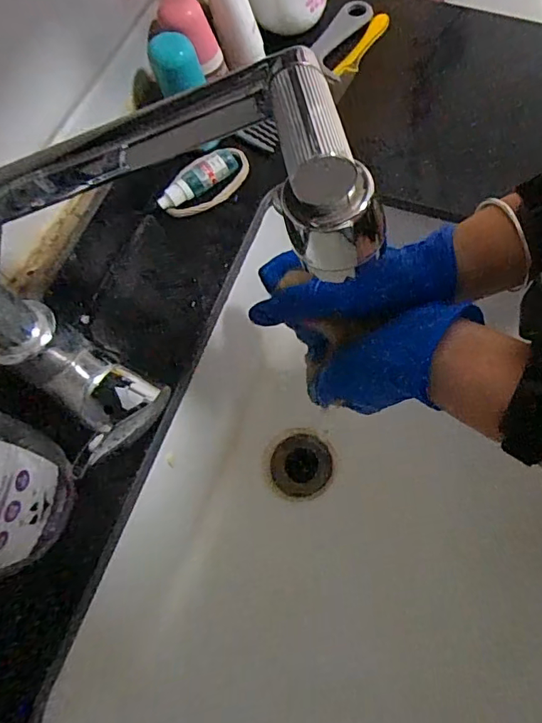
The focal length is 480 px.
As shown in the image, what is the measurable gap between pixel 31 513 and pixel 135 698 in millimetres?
156

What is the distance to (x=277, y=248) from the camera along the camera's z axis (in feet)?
1.453

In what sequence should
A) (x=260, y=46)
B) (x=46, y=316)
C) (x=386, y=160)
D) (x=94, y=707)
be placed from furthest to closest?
1. (x=386, y=160)
2. (x=260, y=46)
3. (x=94, y=707)
4. (x=46, y=316)

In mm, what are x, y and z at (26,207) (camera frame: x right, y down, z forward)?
(-118, -81, 268)

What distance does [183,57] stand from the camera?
35.1 cm

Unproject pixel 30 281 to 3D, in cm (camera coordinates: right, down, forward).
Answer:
(-15.2, -5.6, 35.4)

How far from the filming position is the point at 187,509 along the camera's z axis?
46.2 centimetres

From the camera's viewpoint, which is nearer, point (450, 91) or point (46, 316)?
point (46, 316)

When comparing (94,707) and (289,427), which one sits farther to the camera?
(289,427)

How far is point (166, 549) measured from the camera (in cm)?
44.1

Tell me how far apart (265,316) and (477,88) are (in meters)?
0.352

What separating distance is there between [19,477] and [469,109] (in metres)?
0.501

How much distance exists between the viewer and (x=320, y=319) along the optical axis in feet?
1.084

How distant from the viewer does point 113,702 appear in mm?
361

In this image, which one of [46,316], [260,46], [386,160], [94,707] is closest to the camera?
[46,316]

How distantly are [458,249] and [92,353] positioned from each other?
24.0 cm

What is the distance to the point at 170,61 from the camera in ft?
1.150

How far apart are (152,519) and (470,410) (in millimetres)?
299

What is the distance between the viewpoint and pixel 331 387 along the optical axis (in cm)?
33.4

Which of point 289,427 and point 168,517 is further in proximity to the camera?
point 289,427

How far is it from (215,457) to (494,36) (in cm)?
50.7

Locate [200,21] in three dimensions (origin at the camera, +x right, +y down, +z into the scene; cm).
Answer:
(-4.9, -25.8, 36.3)

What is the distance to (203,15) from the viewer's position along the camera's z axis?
1.188 ft
